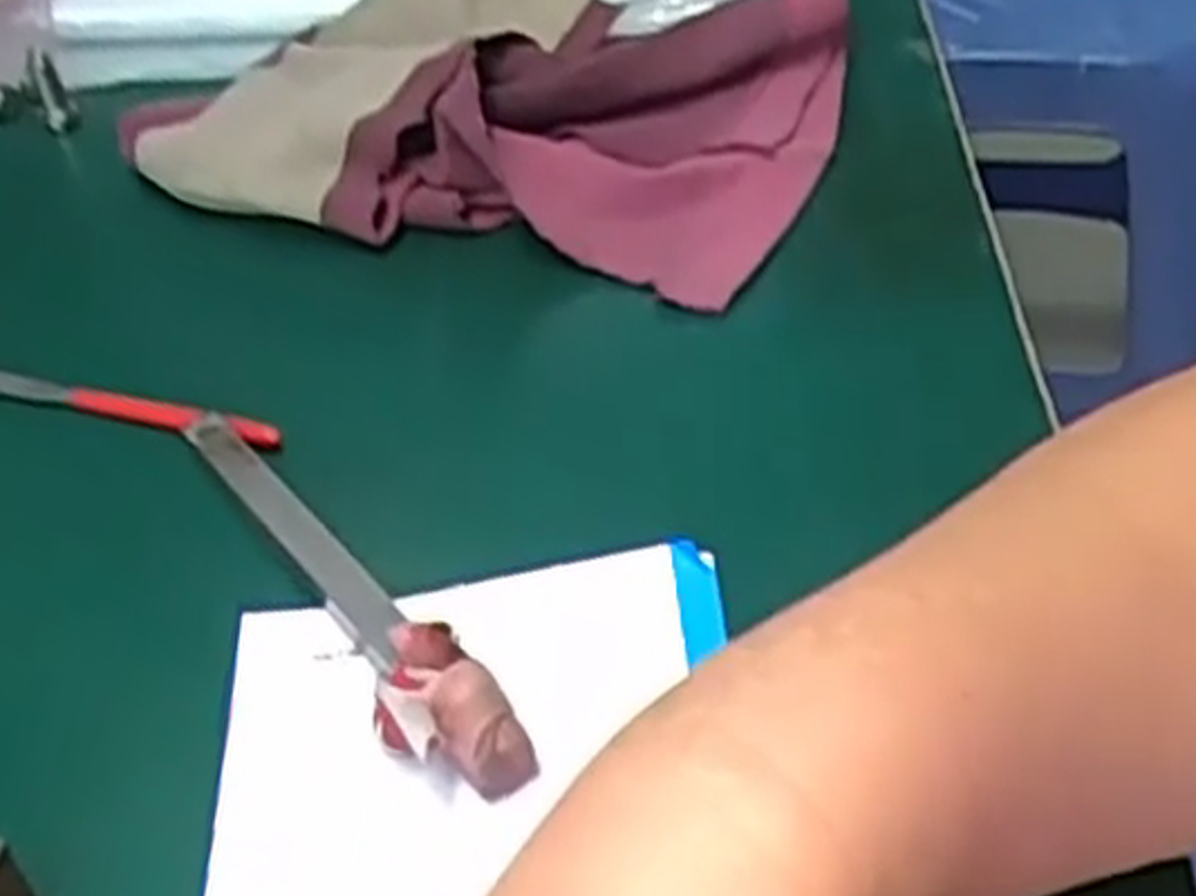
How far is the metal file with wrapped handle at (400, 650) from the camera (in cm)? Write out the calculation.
Edge pixels: (184, 434), (521, 788)
Actual span: about 10.8 cm
Span in pixels = sqrt((521 - 184)^2 + (788 - 434)^2) = 489 px
Focal length: about 1620 px
Distance = focal length * actual span / span in pixels = 1620 * 10.8 / 489 = 35.8 cm
